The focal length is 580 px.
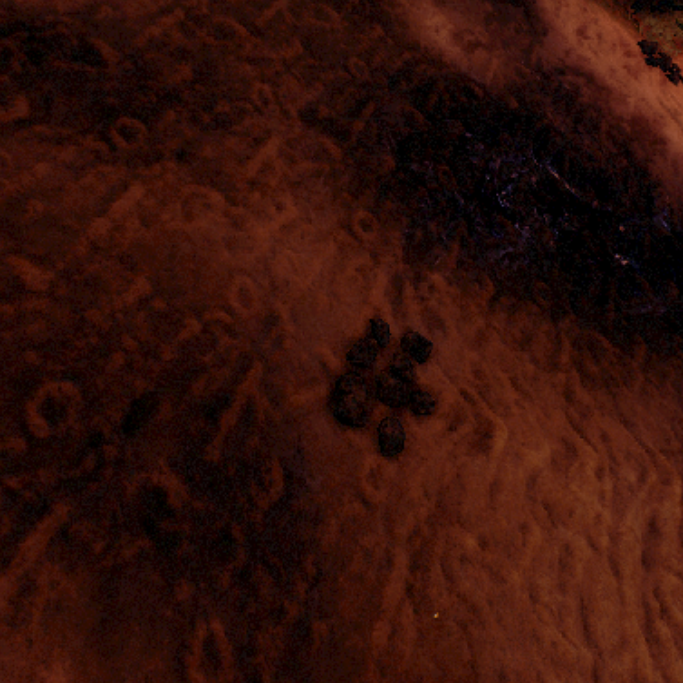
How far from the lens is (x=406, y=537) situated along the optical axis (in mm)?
2676

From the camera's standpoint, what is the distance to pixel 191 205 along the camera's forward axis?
2.68 meters

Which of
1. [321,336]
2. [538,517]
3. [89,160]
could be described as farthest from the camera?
[538,517]

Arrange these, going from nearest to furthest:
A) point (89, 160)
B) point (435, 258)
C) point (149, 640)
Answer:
1. point (149, 640)
2. point (89, 160)
3. point (435, 258)

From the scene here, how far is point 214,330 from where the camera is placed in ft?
8.17

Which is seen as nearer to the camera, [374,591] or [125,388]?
[125,388]

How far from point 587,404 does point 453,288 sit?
108cm

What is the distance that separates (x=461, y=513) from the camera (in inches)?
115

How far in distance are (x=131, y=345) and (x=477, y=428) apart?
1.83 meters

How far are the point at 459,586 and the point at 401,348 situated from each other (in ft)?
3.55

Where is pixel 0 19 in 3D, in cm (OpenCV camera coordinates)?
(-165, -156, 243)

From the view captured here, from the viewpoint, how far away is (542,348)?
379 cm

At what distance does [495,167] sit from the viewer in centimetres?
441

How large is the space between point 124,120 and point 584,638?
3.24 meters

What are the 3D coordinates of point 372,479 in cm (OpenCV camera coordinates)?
(11, 58, 269)

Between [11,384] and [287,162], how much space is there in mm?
1912

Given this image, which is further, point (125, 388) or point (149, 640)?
point (125, 388)

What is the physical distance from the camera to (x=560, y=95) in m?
5.63

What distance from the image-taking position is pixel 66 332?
212cm

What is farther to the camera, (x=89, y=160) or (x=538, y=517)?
(x=538, y=517)

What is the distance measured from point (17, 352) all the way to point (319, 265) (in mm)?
1537

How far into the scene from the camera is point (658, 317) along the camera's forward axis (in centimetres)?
477

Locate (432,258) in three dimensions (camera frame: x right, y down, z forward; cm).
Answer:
(52, -52, 355)
